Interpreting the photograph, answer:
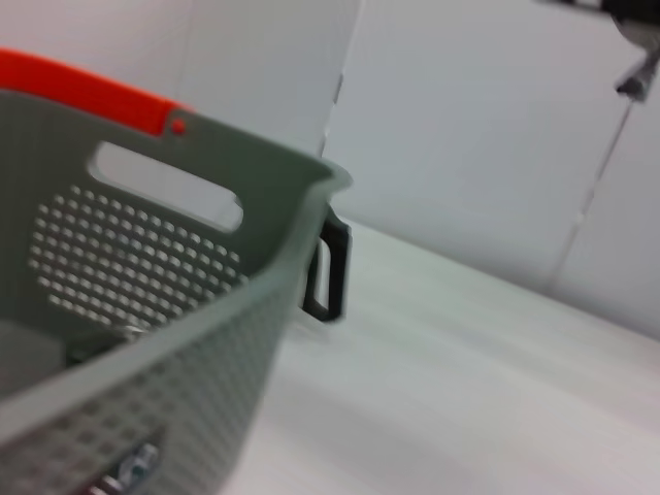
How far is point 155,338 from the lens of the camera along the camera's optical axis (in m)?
0.20

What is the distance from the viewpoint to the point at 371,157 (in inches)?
37.13

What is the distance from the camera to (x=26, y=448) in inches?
6.37

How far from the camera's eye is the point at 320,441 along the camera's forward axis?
1.416 ft

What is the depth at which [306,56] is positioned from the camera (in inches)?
31.99

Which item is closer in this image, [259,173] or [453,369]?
[259,173]

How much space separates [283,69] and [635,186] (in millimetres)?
482

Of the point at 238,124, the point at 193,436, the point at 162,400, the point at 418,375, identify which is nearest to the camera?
the point at 162,400

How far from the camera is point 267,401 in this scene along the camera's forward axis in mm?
460

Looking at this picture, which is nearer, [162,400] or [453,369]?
[162,400]

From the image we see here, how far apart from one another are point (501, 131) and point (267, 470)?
63.4 cm

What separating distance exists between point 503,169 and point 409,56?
0.21m

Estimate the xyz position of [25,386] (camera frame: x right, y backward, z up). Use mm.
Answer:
(-185, -395, -84)

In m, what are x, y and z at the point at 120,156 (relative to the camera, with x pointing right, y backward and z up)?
(-0.185, -0.578, 0.087)

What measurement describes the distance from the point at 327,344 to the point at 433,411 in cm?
11.1

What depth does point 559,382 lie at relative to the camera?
633mm

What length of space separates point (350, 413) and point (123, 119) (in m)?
0.26

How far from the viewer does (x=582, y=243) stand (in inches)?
34.28

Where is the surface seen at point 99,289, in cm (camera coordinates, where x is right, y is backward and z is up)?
(-14.7, -41.7, -2.5)

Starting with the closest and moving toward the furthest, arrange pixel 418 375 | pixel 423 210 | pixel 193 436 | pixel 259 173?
pixel 193 436, pixel 259 173, pixel 418 375, pixel 423 210

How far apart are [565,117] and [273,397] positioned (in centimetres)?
59.3

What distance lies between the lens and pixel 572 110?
2.744 ft

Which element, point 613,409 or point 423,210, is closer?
point 613,409
